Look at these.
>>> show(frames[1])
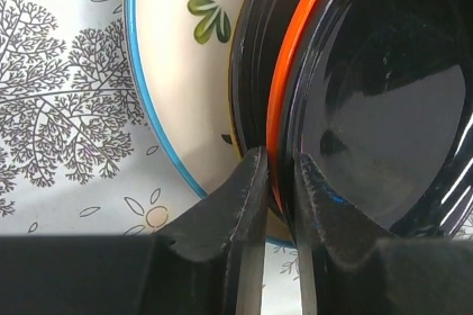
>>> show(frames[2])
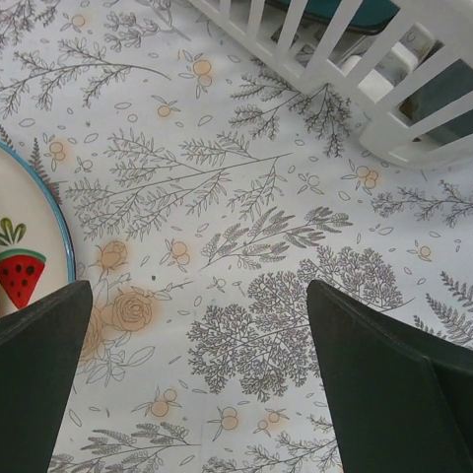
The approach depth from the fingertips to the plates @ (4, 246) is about 7.0 centimetres.
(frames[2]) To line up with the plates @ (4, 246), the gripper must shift left.
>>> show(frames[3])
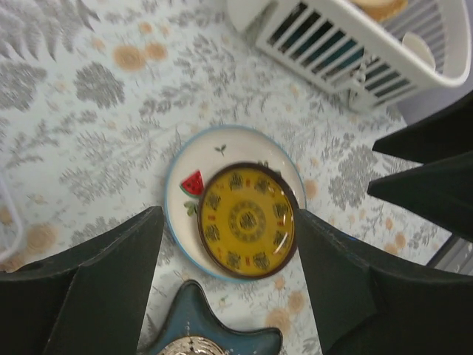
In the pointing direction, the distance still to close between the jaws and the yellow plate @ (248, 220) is 12.3 centimetres.
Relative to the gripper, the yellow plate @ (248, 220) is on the right.
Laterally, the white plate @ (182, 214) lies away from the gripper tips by 5.7 centimetres left.
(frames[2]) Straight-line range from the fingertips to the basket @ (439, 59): 13.4 centimetres.
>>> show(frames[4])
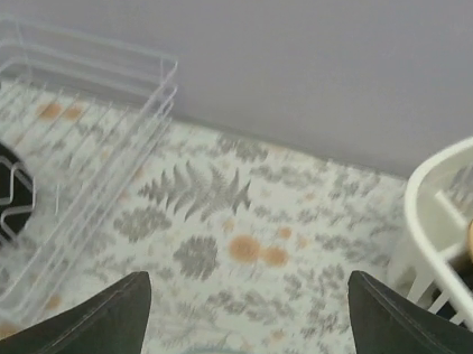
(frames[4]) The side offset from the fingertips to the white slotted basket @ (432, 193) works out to 19.0 centimetres right.
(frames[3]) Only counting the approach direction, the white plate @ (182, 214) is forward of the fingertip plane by 10.9 centimetres.
